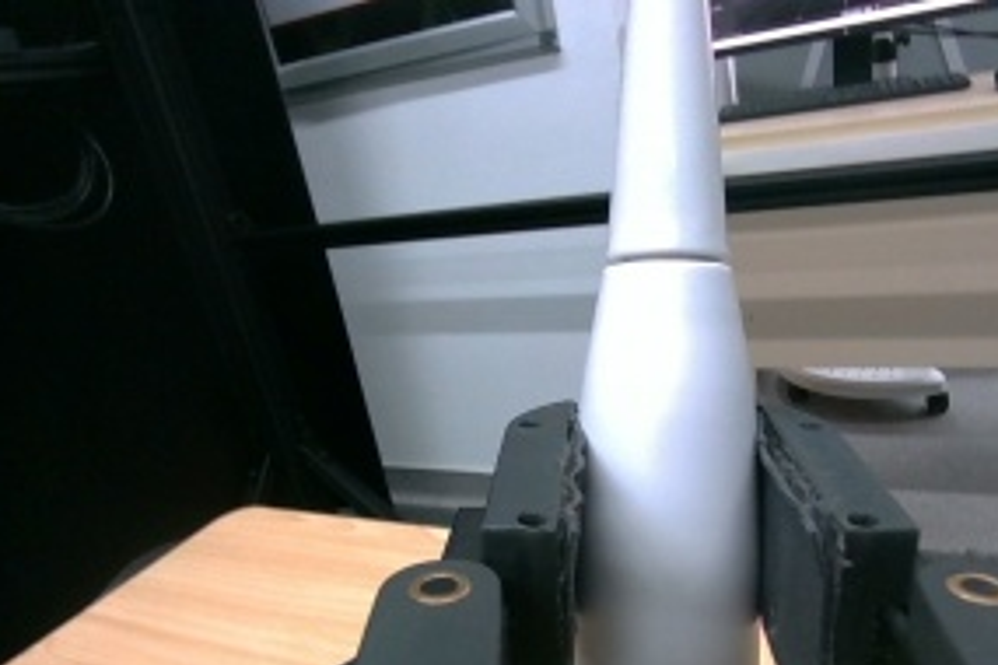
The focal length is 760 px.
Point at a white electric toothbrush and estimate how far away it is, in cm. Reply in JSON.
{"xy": [667, 638], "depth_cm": 9.4}
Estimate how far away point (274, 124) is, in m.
1.305
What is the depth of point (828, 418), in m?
1.766
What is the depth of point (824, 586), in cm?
7.5
